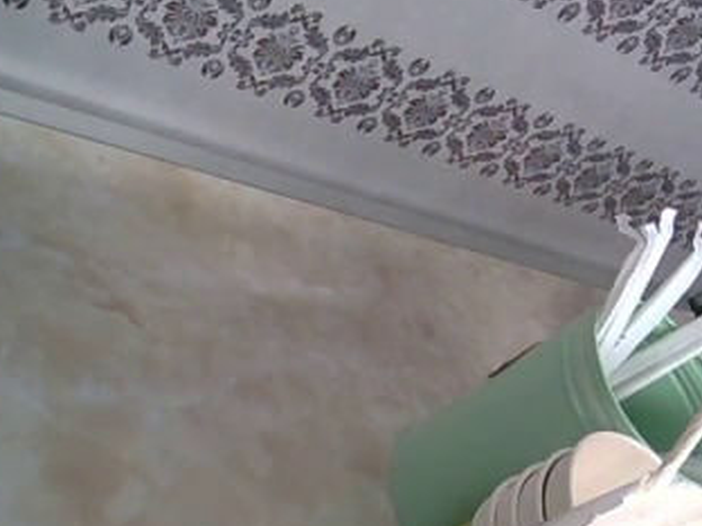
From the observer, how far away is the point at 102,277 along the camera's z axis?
0.47 meters

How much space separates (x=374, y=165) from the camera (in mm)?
654

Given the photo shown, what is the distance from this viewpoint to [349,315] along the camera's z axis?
566 millimetres

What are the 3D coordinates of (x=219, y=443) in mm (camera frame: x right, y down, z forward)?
(-68, 94, 451)

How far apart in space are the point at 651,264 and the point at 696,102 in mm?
295

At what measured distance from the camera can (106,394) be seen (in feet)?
1.40

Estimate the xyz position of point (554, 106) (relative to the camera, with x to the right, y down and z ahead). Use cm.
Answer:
(14.2, -10.8, 64.4)

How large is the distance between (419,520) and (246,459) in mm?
106

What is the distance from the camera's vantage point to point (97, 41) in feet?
1.69

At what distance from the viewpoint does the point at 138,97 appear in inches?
21.89

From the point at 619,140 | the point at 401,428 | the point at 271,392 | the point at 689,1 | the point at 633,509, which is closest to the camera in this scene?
the point at 633,509

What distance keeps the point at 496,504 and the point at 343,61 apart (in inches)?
11.94

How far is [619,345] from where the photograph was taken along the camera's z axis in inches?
18.33

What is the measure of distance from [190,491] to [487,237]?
0.39m

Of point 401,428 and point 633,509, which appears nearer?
point 633,509

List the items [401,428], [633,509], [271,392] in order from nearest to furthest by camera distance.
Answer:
1. [633,509]
2. [271,392]
3. [401,428]

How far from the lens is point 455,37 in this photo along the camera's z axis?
572mm

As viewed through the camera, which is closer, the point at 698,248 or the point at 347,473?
the point at 698,248

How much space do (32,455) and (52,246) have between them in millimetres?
119

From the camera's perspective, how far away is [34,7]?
19.25 inches

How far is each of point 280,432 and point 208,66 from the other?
22.7 centimetres

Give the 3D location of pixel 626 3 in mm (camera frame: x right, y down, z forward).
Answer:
(170, -159, 577)

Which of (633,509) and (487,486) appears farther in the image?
(487,486)
